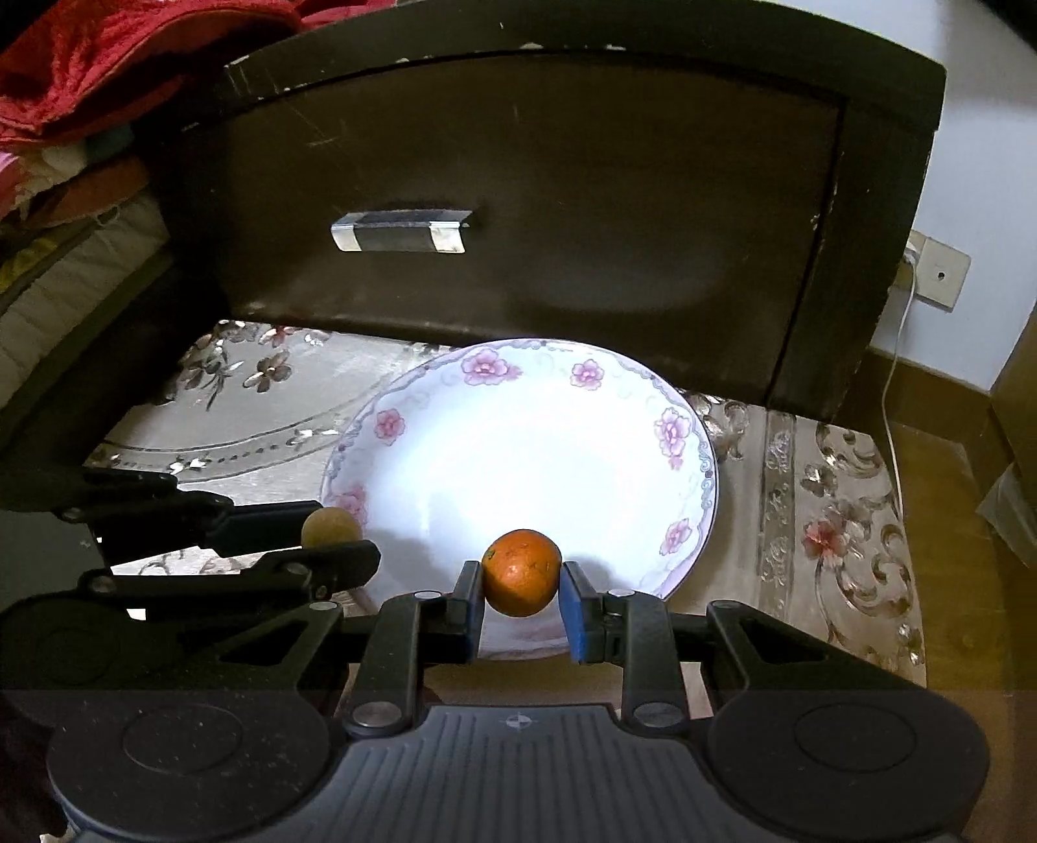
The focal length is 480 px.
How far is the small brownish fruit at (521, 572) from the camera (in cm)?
14.2
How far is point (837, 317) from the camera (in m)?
0.20
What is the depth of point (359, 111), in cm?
20.3
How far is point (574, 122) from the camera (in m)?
0.18
